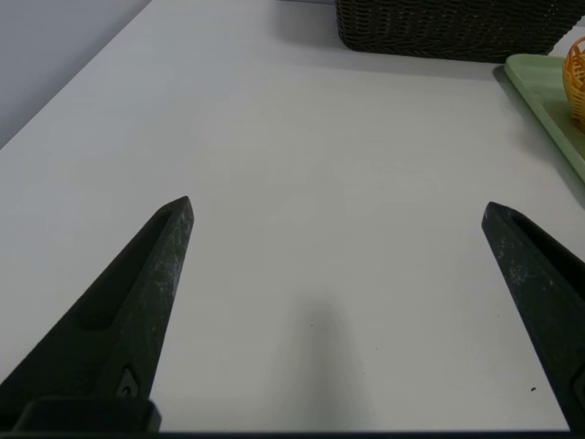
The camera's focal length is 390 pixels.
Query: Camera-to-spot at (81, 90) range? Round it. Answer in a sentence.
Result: It's about 35 cm away.
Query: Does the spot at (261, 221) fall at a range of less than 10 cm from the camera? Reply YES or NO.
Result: NO
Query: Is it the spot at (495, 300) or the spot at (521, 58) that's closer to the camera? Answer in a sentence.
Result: The nearer one is the spot at (495, 300).
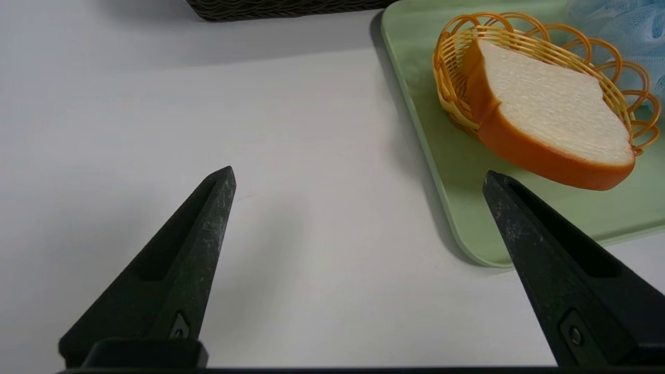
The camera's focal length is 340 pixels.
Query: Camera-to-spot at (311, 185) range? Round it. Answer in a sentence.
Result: It's about 26 cm away.
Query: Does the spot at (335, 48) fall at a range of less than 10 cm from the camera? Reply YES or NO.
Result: NO
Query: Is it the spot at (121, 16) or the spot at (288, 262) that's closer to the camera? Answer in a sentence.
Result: The nearer one is the spot at (288, 262).
